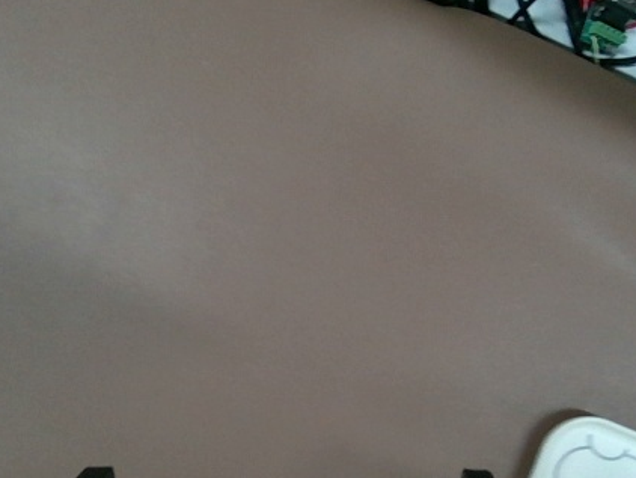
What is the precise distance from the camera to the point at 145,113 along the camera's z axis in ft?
1.350

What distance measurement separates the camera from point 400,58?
1.362 feet

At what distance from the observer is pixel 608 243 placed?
39.9cm

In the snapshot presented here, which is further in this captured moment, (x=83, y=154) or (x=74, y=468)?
(x=83, y=154)

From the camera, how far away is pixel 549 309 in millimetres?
393

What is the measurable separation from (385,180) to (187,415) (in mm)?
208

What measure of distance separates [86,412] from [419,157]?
28.5cm

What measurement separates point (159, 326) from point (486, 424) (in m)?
0.231

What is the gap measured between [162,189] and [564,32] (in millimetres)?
305

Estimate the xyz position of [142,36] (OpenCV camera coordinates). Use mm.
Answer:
(-123, -140, 418)

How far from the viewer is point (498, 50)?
1.361 feet

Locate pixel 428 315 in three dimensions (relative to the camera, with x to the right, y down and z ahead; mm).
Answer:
(75, 52, 393)

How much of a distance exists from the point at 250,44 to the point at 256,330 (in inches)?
7.83

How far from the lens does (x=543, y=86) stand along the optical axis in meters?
0.412

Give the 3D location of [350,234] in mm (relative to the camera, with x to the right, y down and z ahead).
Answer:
(22, -3, 400)

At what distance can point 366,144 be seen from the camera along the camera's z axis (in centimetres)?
40.8

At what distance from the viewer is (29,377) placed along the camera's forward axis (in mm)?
389

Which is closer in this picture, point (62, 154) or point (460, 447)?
point (460, 447)

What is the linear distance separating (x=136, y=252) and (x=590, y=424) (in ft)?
1.073

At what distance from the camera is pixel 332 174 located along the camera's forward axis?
0.406 metres
